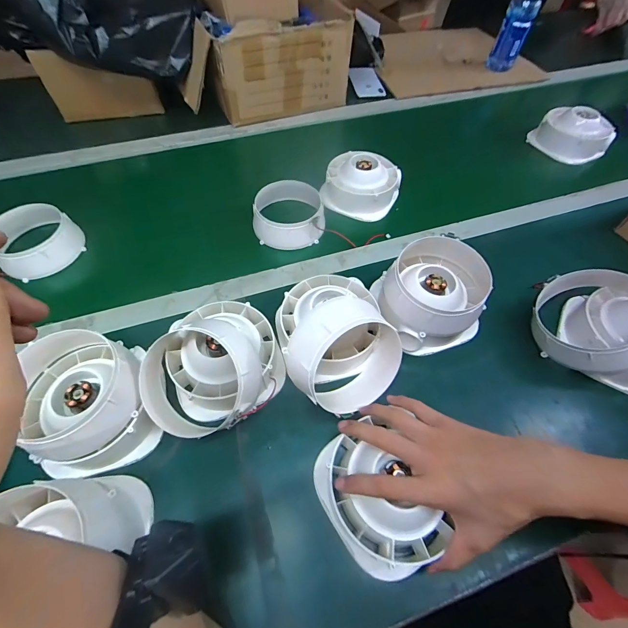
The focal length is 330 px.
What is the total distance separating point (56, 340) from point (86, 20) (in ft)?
1.870

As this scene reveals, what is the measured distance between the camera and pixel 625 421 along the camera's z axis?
430mm

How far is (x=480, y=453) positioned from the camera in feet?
0.959

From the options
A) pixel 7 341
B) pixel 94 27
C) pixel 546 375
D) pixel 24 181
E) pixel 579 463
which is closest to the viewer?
pixel 7 341

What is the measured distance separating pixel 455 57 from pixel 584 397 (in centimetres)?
95.4

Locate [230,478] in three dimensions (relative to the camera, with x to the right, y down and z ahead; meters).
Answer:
(-0.093, 0.180, 0.368)

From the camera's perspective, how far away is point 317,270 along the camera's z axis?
522 millimetres

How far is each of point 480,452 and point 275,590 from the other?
0.757 feet

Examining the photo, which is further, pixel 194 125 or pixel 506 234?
pixel 194 125

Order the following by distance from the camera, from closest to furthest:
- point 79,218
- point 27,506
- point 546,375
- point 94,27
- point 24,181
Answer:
1. point 27,506
2. point 546,375
3. point 94,27
4. point 24,181
5. point 79,218

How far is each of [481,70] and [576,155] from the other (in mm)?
421

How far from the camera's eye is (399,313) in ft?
1.407

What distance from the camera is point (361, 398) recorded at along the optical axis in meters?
0.394

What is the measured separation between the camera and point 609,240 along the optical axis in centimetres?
58.7

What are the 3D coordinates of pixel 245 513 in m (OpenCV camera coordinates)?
(-0.072, 0.208, 0.353)

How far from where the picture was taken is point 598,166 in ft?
2.460

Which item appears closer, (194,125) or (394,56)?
(194,125)

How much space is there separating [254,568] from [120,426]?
0.193 meters

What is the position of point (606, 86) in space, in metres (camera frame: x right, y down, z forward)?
(0.911, -0.716, 1.028)

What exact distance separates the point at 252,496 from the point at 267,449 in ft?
0.158

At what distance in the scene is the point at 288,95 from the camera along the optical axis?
2.380 ft

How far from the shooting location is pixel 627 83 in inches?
39.49

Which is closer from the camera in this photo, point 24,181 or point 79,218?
point 24,181
